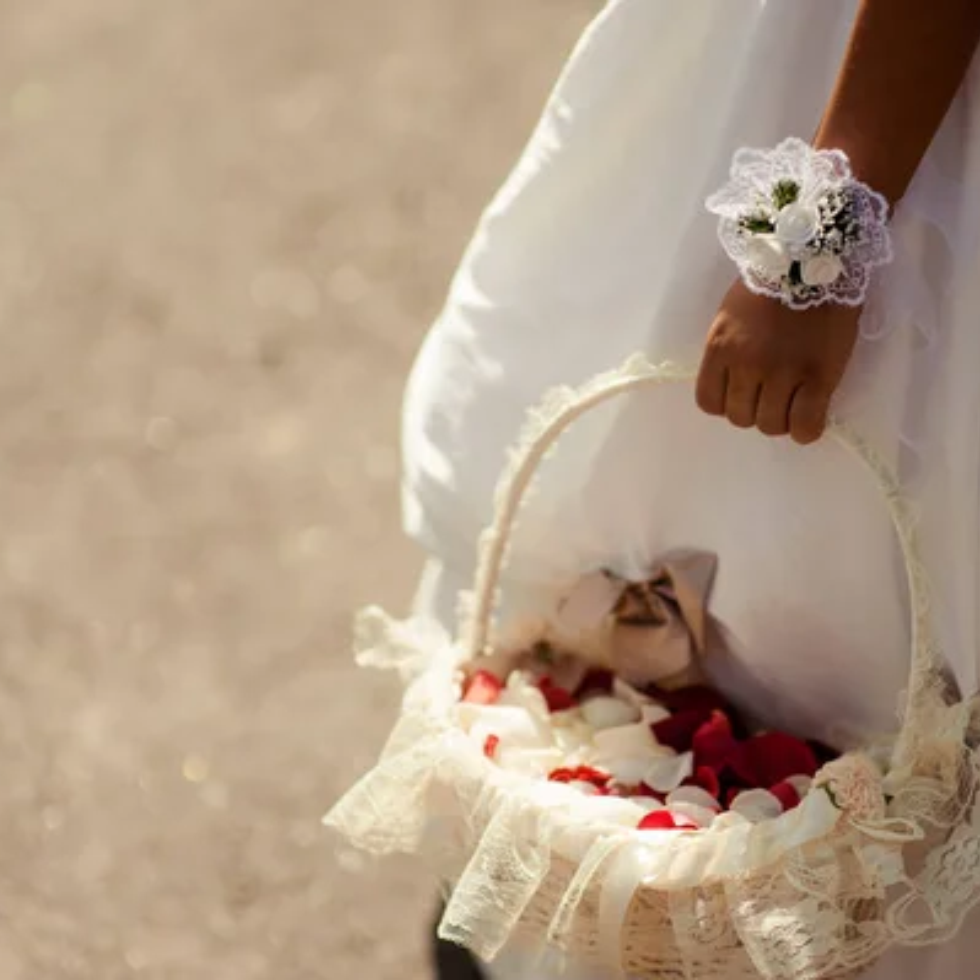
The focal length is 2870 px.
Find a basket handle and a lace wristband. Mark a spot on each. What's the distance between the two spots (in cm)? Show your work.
Basket handle: pixel (654, 377), depth ≈ 123.6 cm
Lace wristband: pixel (801, 224), depth ≈ 117.8 cm
Difference in the image plane ≈ 8.5 cm
Depth difference = 123.6 − 117.8 = 5.8 cm
Total distance = √(difference in the image plane² + depth difference²) = √(8.5² + 5.8²) = 10.3 cm
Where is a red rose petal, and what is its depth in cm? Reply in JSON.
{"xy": [772, 760], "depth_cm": 127.4}
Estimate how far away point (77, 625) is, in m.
1.61
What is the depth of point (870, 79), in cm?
117.0
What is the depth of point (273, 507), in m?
1.69
